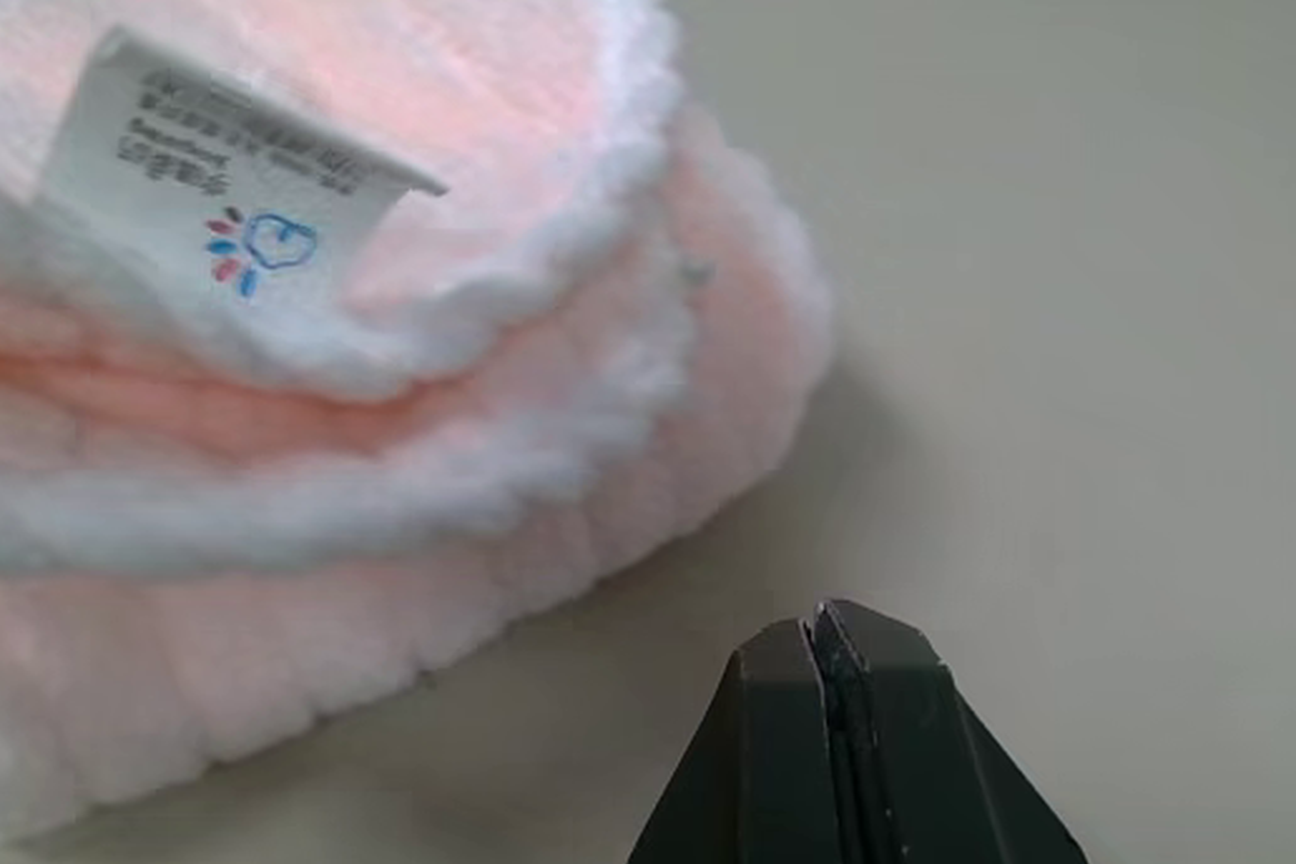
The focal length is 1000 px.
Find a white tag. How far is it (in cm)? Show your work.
Location: (239, 194)
Edge pixels: (193, 280), (276, 106)
Span in pixels = √((276 - 193)² + (280 - 106)²) = 193 px
Physical span ≈ 1.9 cm
Distance from the camera = focal length × physical span / span in pixels = 1000 × 1.9 / 193 = 9.8 cm
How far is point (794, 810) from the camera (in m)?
0.07
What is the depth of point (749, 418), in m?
0.12
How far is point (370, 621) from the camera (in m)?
0.11
